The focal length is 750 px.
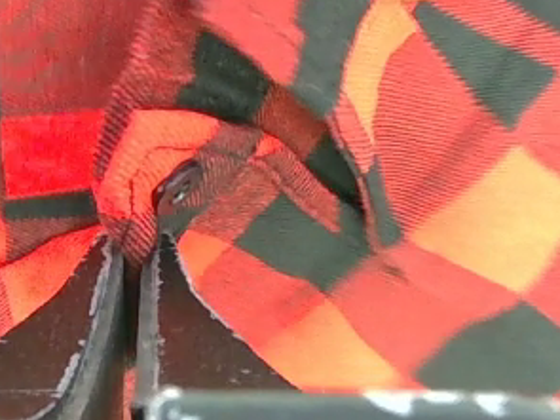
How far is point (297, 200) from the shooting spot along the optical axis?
185mm

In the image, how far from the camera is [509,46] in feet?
0.603

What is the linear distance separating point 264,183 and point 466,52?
57 millimetres

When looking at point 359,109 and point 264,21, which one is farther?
point 359,109

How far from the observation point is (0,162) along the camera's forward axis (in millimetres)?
158

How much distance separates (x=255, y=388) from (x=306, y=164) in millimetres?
104

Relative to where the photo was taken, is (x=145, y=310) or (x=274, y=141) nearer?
(x=145, y=310)

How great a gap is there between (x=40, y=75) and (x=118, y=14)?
2.1 cm

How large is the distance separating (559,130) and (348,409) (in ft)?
0.569

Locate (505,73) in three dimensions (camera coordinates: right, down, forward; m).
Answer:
(0.053, -0.033, 0.185)

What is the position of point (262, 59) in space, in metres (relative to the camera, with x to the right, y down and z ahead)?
(-0.003, -0.028, 0.140)

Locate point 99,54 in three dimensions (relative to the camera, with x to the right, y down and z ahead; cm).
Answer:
(-3.8, -3.3, 15.4)

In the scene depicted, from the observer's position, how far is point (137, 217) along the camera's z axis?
5.46 inches

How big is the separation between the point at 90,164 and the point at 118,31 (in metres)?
0.032

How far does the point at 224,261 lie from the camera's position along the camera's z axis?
18.7cm

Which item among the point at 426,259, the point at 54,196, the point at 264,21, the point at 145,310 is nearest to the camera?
the point at 145,310

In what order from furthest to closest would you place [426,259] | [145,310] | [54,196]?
1. [426,259]
2. [54,196]
3. [145,310]

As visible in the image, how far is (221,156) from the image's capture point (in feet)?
0.526

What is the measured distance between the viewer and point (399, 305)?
0.672ft

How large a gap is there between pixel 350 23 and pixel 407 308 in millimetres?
84

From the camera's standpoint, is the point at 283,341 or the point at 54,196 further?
the point at 283,341

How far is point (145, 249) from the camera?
0.424 feet

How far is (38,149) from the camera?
16.0cm
